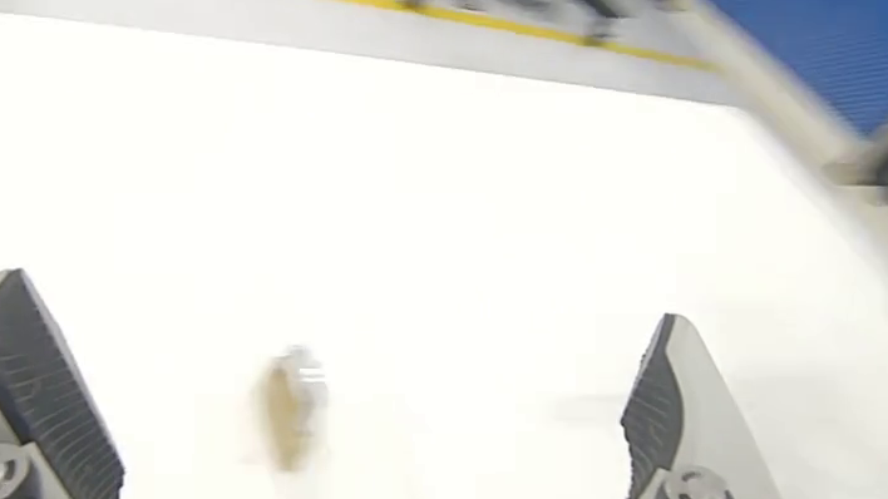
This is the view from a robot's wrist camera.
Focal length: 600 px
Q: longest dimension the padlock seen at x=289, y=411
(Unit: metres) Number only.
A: 0.06
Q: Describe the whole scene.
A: A bright, overexposed white surface fills most of the view, with a small blurred tan and silver object lying on it near the bottom. Grey gripper fingers with dark ridged pads reach in from the lower left and lower right. Beyond the surface are a grey area with a yellow line and, at the top right, something blue behind a pale beam.
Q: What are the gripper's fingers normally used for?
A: Grasping and holding objects.
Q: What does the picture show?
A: A blurry view between two gripper fingers of a small tan and silver object on a bright white surface.
